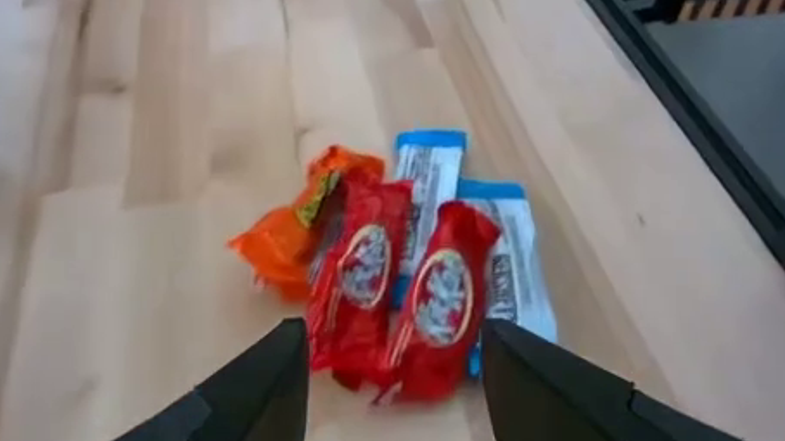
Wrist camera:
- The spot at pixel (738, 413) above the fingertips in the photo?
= no
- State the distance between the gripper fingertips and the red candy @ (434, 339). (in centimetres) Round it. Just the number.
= 9
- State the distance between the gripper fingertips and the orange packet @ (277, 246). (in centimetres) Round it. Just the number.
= 13
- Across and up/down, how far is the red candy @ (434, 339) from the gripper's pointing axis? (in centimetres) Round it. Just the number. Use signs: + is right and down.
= [2, 4]
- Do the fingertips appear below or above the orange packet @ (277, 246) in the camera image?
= below
